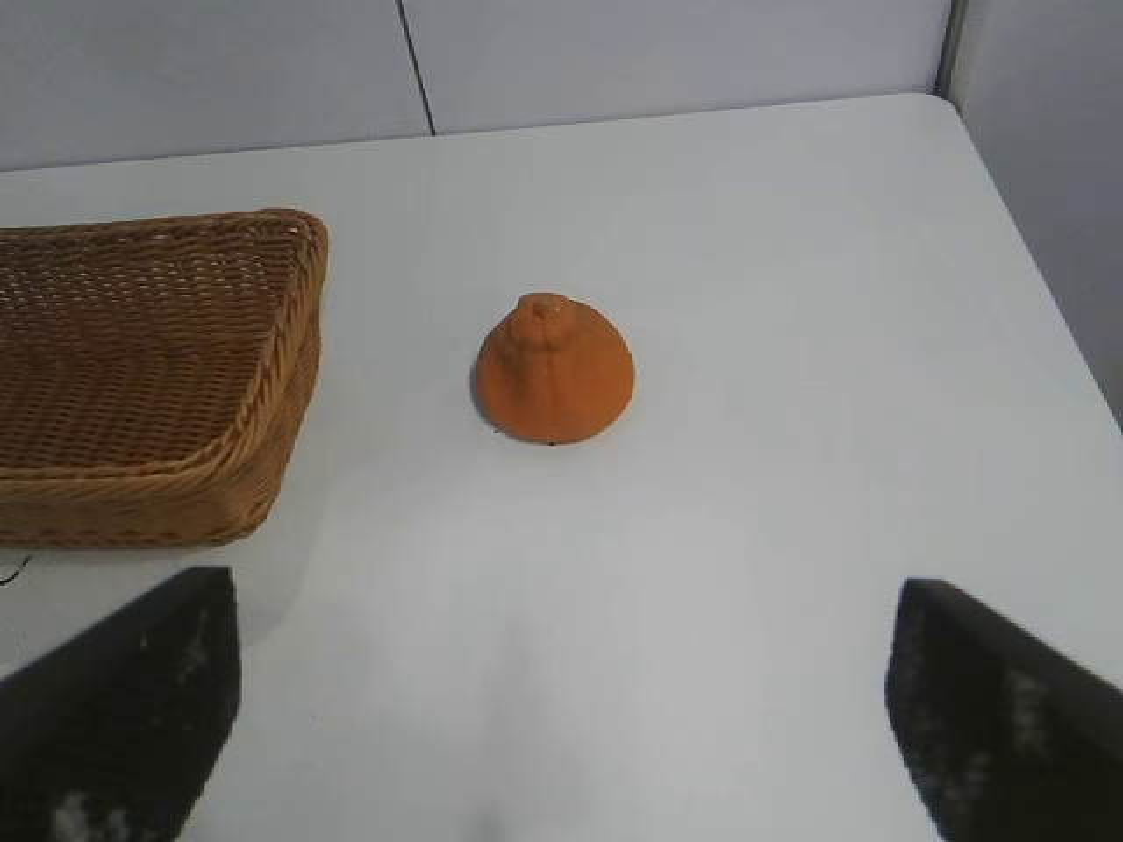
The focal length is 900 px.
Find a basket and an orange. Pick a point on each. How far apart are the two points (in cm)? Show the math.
Basket: at (160, 376), depth ≈ 57.3 cm
Orange: at (557, 369), depth ≈ 49.8 cm
Gap in the image plane ≈ 25.1 cm
Depth gap = 57.3 − 49.8 = 7.5 cm
Total distance = √(gap in the image plane² + depth gap²) = √(25.1² + 7.5²) = 26.2 cm
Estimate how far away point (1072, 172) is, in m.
0.667
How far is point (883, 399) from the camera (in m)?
0.522
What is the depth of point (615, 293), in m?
0.606
